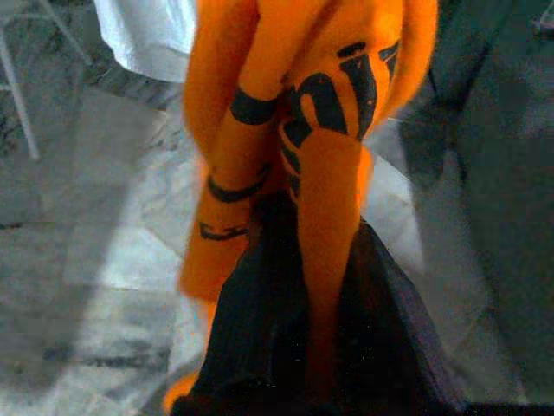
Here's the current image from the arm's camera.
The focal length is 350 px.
Distance of pixel <130, 196> relative to the orange cloth seen at <312, 174>? Roughly is fine. 91 centimetres
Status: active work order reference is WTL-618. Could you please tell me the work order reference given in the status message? The work order reference is WTL-618.
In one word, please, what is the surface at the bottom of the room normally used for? Walking
Pixel <97, 343> or pixel <113, 250>: which one is nearer the camera? Pixel <97, 343>
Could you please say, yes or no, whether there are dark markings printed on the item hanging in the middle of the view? Yes, there are dark markings printed on it.
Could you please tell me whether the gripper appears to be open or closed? The gripper appears to be closed, with the fabric pinched at its tip.
Can you tell how far the orange cloth seen at <312, 174> is from the camera? Roughly is fine. 6 centimetres
Is pixel <171, 194> more in the foreground than pixel <116, 315>? No
